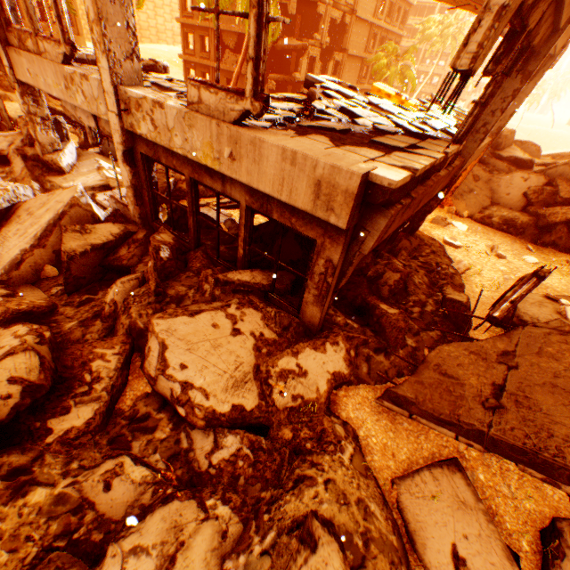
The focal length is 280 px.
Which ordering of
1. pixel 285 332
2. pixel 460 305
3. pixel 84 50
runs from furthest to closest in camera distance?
pixel 84 50 → pixel 460 305 → pixel 285 332

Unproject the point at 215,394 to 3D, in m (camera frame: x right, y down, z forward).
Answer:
(-0.90, 1.43, 3.71)

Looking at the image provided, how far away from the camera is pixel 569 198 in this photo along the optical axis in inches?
412

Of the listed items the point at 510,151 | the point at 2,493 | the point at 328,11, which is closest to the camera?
the point at 2,493

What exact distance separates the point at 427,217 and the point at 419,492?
958 cm

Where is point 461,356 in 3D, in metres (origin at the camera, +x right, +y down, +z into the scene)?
(2.59, 1.05, 4.18)

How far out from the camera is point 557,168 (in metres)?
10.9

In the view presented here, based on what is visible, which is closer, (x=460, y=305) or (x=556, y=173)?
(x=460, y=305)

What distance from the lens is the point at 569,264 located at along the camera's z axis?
966 cm

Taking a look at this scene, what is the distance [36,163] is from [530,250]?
1671cm

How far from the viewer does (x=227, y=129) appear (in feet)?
12.8

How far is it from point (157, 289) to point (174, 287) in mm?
503

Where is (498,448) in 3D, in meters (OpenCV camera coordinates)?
(2.34, 1.79, 3.12)

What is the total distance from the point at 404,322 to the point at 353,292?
3.70 ft

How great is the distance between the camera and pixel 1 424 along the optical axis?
2957 millimetres

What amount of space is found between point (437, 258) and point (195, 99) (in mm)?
6762

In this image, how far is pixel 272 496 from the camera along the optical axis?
3.11 meters

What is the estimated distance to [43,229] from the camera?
576 centimetres

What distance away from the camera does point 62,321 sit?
494cm

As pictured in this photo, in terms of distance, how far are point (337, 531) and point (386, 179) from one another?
3530mm

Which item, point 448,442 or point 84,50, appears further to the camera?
point 84,50

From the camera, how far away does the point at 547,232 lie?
10508 millimetres

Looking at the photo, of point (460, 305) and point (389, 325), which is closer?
point (389, 325)
